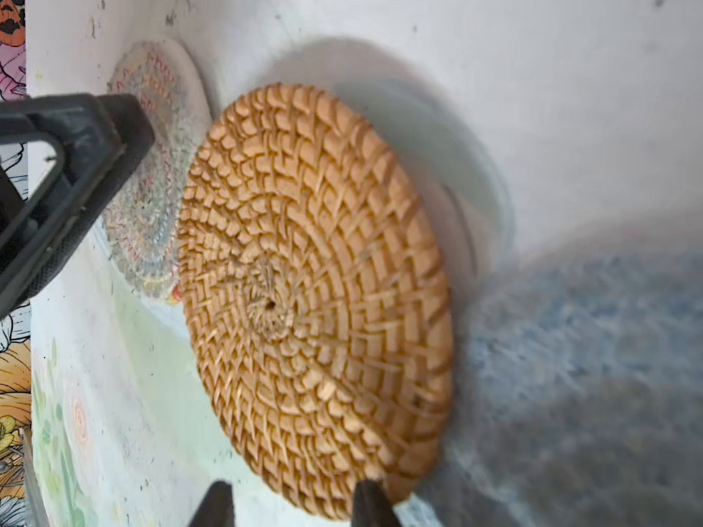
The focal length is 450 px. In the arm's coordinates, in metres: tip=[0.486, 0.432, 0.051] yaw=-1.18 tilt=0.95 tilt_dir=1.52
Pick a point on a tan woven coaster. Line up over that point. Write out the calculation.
Tan woven coaster: pixel (310, 262)
Where the gripper would land: (349, 470)
Gap right in the image ~ -0.015 m
Gap up in the image ~ 0.045 m
Image right, in the arm's axes = (cos(yaw), sin(yaw)) = (cos(-1.18), sin(-1.18)) = (0.381, -0.925)
Image up, in the arm's axes = (-sin(yaw), cos(yaw)) = (0.925, 0.381)
Move = gap right * image right + gap up * image up = -0.015 * (0.381, -0.925) + 0.045 * (0.925, 0.381) = (0.036, 0.031) m
Goal = tip + move = (0.486, 0.432) + (0.036, 0.031) = (0.522, 0.463) m
Length of the move = sqrt(0.036**2 + 0.031**2) = 0.048 m
Lined up before the move (within 0.02 m)? 0.048 >= 0.02, so no
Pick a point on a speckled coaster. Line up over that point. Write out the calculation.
Speckled coaster: pixel (154, 75)
Where the gripper would land: (349, 470)
Gap right in the image ~ -0.108 m
Gap up in the image ~ 0.104 m
Image right, in the arm's axes = (cos(yaw), sin(yaw)) = (cos(-1.18), sin(-1.18)) = (0.381, -0.925)
Image up, in the arm's axes = (-sin(yaw), cos(yaw)) = (0.925, 0.381)
Move = gap right * image right + gap up * image up = -0.108 * (0.381, -0.925) + 0.104 * (0.925, 0.381) = (0.055, 0.140) m
Goal = tip + move = (0.486, 0.432) + (0.055, 0.140) = (0.541, 0.572) m
Length of the move = sqrt(0.055**2 + 0.140**2) = 0.150 m
Lined up before the move (within 0.02 m)? 0.150 >= 0.02, so no
